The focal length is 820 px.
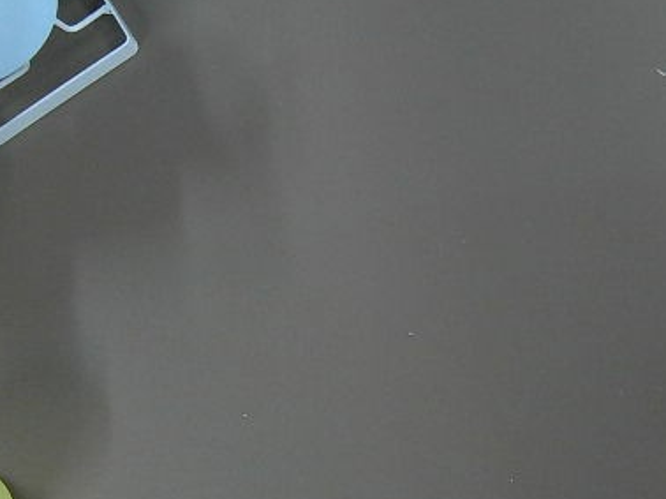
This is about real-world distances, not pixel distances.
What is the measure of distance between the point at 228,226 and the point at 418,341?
12.3 cm

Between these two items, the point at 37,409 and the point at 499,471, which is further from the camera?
the point at 37,409

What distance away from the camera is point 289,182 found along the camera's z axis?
0.457 metres

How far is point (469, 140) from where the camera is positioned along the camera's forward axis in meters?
0.447

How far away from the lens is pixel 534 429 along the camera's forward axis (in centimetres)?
42.2

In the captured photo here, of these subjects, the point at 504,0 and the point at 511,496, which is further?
the point at 504,0

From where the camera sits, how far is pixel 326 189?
0.454 meters

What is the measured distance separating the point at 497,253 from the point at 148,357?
7.81 inches

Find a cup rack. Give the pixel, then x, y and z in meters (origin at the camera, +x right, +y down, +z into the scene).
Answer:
(78, 81), at (-0.143, -0.094, 0.473)

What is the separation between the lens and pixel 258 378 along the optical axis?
1.458 feet

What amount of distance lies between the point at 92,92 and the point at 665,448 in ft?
1.212

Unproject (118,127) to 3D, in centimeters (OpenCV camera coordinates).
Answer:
(-12.1, -6.9, 47.4)

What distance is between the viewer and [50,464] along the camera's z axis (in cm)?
45.2

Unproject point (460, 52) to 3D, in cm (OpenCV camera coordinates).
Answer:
(7.1, -10.9, 45.4)

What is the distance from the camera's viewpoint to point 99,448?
0.450m

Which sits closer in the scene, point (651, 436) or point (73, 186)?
point (651, 436)

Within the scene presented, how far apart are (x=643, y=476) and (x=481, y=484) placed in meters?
0.083

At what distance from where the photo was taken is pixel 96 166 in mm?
473
